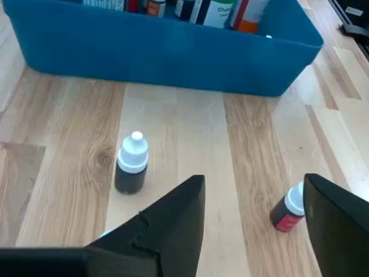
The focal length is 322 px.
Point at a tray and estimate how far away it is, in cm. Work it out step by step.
Pixel: (156, 38)
Edges: (4, 7), (322, 42)
Size in pixels = sqrt((322 - 4)^2 + (42 - 7)^2) = 320 px
Real size ≈ 25.0 cm
Depth = focal length * real size / size in pixels = 322 * 25.0 / 320 = 25.2 cm
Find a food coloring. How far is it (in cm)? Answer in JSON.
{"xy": [132, 163], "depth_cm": 19.0}
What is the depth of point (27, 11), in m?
0.21
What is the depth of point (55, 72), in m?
0.26
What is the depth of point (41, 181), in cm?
19.8
